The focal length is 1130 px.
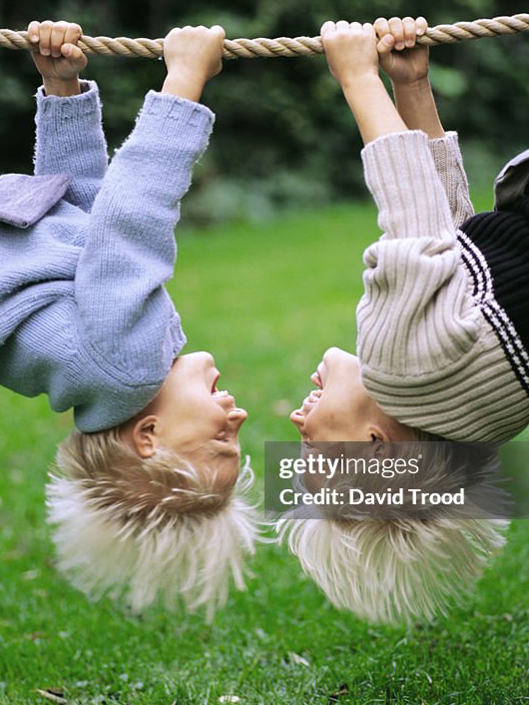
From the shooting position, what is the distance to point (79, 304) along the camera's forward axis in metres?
2.29

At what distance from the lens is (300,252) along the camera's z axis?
391 inches

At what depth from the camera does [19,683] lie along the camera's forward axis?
3257 mm

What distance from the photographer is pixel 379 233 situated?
9.68 metres

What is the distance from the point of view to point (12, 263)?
2371 millimetres

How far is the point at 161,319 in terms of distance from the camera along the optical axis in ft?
7.65

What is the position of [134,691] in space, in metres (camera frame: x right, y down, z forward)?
(-0.36, 0.94, 3.19)

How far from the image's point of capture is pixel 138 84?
35.5 feet

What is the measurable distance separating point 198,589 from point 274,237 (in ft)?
27.6

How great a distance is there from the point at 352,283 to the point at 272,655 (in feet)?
17.5

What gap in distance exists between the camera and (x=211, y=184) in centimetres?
1167

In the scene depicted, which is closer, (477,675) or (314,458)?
(314,458)

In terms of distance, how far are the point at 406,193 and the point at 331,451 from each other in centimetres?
60

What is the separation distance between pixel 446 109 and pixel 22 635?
11.3 meters

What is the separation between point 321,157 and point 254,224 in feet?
5.41

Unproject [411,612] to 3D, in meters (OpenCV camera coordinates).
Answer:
(0.35, 0.61, 2.67)

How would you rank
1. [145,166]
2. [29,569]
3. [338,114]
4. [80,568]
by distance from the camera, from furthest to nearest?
[338,114]
[29,569]
[80,568]
[145,166]

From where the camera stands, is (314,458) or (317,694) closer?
(314,458)

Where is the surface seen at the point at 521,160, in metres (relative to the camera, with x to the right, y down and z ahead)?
(0.55, -0.41, 2.38)

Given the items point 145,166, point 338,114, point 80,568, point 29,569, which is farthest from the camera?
point 338,114

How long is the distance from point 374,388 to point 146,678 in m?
1.44

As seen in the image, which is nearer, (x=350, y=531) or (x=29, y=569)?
(x=350, y=531)

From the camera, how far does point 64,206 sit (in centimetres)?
257
